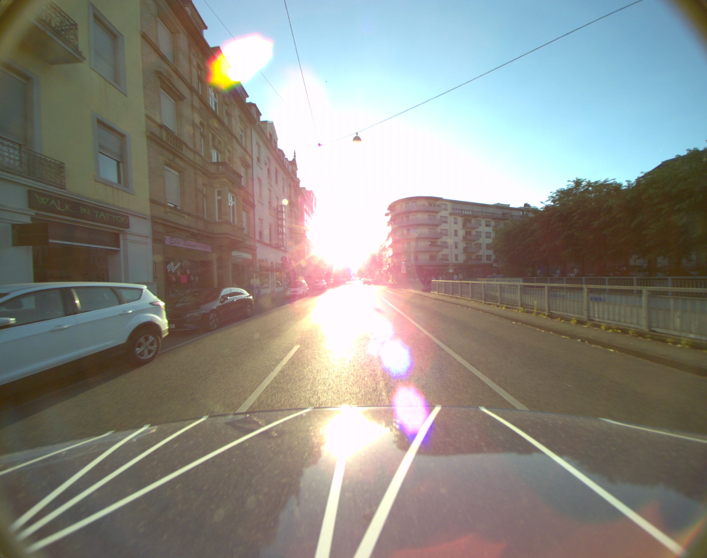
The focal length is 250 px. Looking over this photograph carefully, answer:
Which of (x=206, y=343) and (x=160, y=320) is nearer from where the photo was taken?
(x=160, y=320)

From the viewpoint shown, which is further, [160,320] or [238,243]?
[238,243]

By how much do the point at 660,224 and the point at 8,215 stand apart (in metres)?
26.3

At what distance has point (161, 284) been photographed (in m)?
11.6

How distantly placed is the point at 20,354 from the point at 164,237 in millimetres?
10436

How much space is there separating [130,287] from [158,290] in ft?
4.47

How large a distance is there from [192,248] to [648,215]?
2609cm

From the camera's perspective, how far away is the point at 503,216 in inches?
2448

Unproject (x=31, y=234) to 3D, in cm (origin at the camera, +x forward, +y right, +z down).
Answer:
(661, -861, -126)

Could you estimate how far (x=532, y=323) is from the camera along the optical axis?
25.8ft

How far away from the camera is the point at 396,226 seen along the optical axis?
178 feet

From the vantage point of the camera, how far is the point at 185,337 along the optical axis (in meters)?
7.85

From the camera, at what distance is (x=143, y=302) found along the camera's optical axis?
5.22 metres

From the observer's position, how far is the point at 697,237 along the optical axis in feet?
40.5

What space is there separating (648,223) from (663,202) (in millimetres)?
1263

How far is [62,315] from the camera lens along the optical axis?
12.2 ft

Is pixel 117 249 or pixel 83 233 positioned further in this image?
pixel 117 249

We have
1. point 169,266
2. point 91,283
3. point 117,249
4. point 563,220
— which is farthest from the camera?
point 563,220

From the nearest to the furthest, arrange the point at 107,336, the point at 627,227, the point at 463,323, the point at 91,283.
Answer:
the point at 107,336
the point at 463,323
the point at 91,283
the point at 627,227

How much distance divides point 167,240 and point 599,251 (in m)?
27.7

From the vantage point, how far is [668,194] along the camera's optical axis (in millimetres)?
13326

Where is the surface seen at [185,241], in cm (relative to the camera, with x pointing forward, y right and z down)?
(1330, -909, -217)

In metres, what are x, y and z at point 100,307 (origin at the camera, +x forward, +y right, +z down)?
(5.45, -5.58, 0.57)
